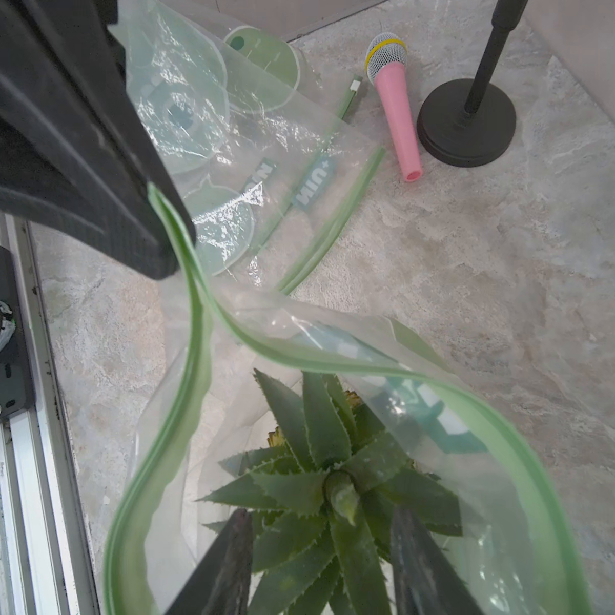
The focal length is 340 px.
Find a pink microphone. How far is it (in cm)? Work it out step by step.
Position in the image: (388, 52)
Edges: (382, 32), (400, 169)
Size in the image = √((400 − 382)² + (169 − 32)²) = 138 px
Real size ≈ 16.7 cm
Depth = focal length × real size / size in the image = 340 × 16.7 / 138 = 41.1 cm
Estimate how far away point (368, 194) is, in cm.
42.7
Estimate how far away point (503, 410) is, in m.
0.34
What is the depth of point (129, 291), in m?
0.41
